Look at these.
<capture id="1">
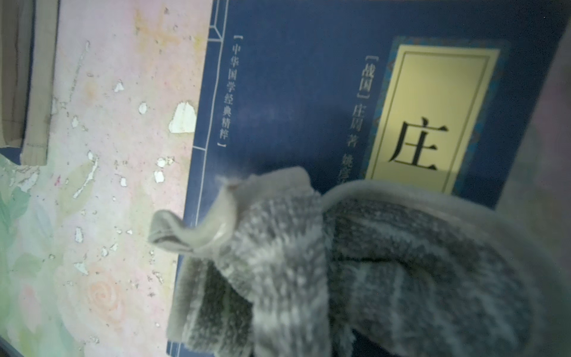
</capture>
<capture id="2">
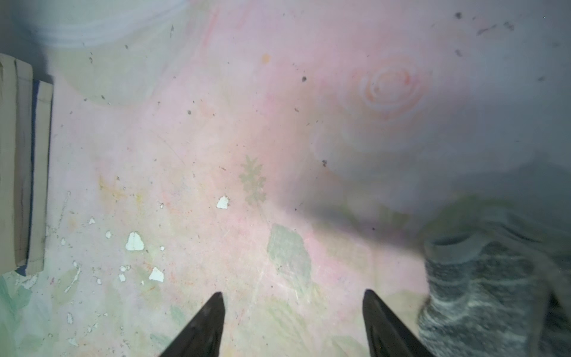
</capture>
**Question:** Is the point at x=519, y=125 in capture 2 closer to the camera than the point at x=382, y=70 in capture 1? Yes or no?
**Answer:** No

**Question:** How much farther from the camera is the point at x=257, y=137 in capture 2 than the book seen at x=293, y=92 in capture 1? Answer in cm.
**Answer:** 6.2

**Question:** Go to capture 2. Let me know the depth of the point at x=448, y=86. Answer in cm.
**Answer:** 12.1

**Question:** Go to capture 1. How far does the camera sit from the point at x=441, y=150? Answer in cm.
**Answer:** 7.4

